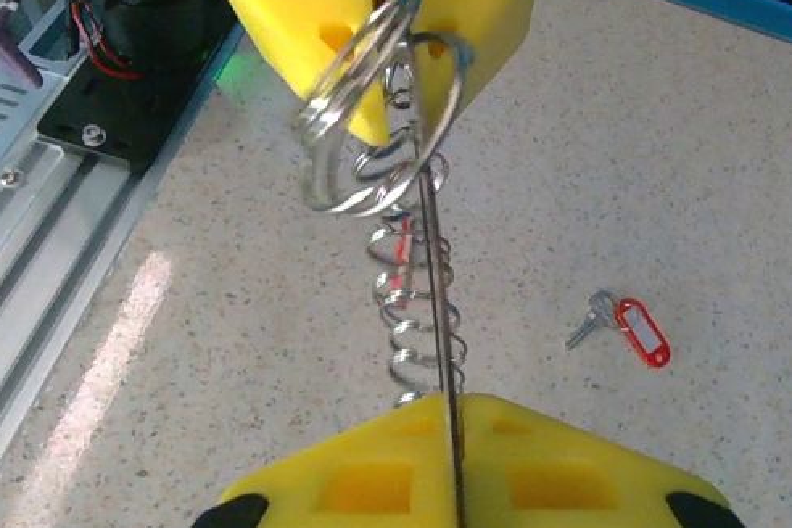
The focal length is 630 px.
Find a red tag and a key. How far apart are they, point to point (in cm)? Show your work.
Red tag: pixel (635, 321), depth ≈ 41.4 cm
Key: pixel (602, 301), depth ≈ 41.9 cm
Offset in the image plane ≈ 2.3 cm
Depth offset = 41.9 - 41.4 = 0.5 cm
Total distance = √(offset in the image plane² + depth offset²) = √(2.3² + 0.5²) = 2.4 cm
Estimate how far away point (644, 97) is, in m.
0.533
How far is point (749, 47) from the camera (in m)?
0.603
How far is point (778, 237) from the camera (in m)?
0.487
